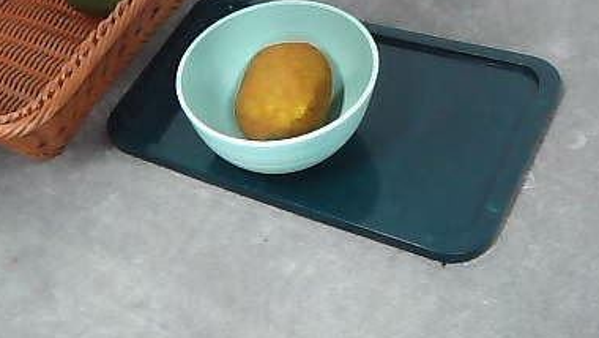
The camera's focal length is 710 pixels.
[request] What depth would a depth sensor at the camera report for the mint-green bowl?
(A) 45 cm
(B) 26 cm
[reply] (A)
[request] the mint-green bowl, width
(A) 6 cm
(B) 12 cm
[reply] (B)
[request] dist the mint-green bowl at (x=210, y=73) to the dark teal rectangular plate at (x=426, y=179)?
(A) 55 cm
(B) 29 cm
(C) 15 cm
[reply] (C)
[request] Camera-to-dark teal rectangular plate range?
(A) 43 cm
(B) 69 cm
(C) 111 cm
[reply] (A)
